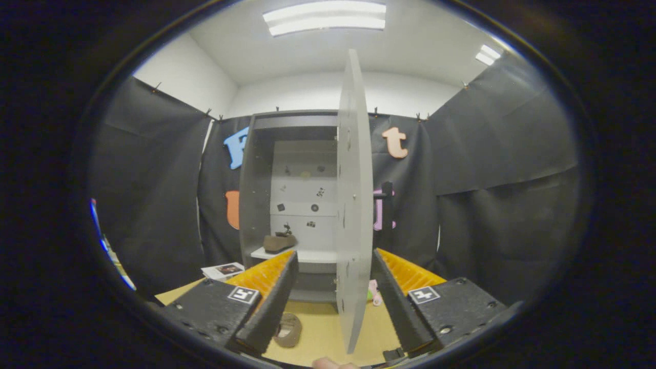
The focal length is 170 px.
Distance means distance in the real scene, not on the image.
Distance (the point at (244,110), the point at (233,115)): 9.2 centimeters.
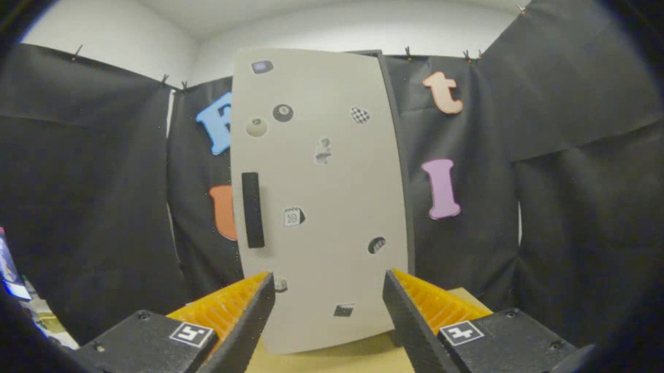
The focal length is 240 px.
Distance (the shoe cabinet at (322,200), the point at (184,312)): 35.6 centimeters.
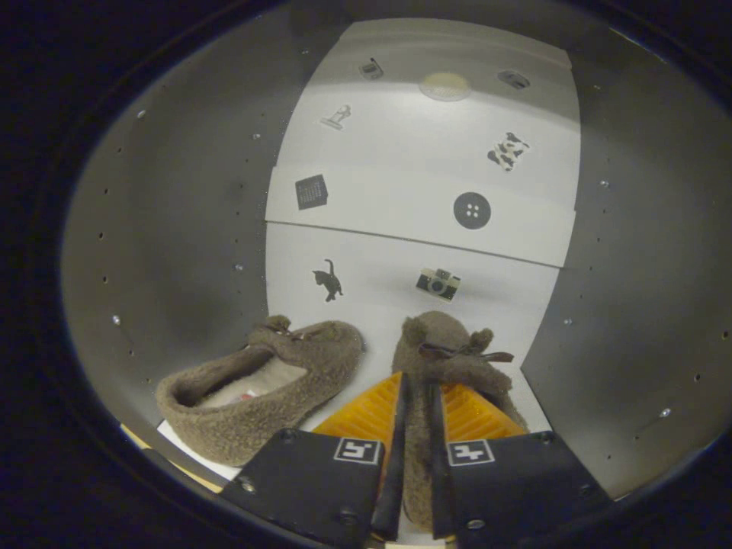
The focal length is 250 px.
Distance (the back panel at (421,191), the cabinet floor at (383,293)): 13.3 centimeters.
